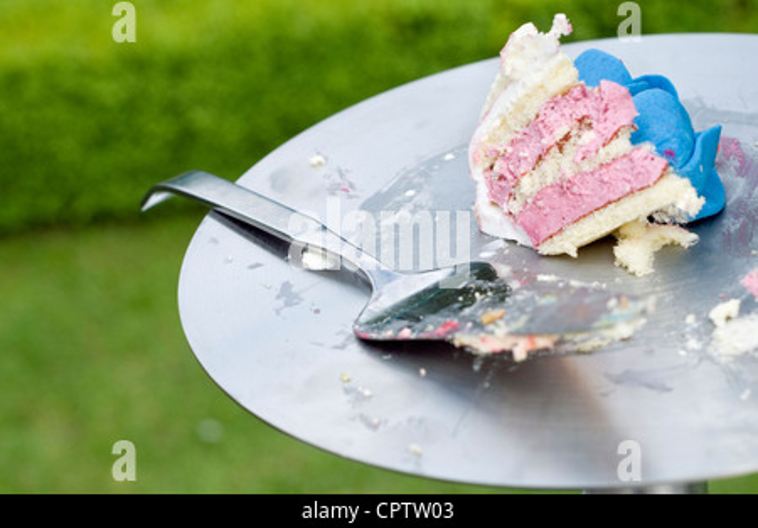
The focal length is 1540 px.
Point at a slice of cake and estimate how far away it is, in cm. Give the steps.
Pixel: (583, 150)
Opposite edges: (482, 117), (721, 194)
Apparent span = √((721 - 482)² + (194 - 117)²) = 251 px
Real span ≈ 11.6 cm
Depth = focal length × real span / apparent span = 1540 × 11.6 / 251 = 71.2 cm
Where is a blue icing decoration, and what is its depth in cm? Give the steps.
Pixel: (664, 125)
Opposite edges: (595, 49), (725, 203)
Apparent span = √((725 - 595)² + (203 - 49)²) = 202 px
Real span ≈ 9.3 cm
Depth = focal length × real span / apparent span = 1540 × 9.3 / 202 = 70.9 cm
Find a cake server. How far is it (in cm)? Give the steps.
Pixel: (430, 292)
Opposite edges: (147, 196), (627, 333)
Apparent span = √((627 - 147)² + (333 - 196)²) = 499 px
Real span ≈ 21.1 cm
Depth = focal length × real span / apparent span = 1540 × 21.1 / 499 = 65.1 cm
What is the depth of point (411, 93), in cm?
84.5
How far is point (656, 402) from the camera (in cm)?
60.5
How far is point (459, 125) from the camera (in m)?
0.807
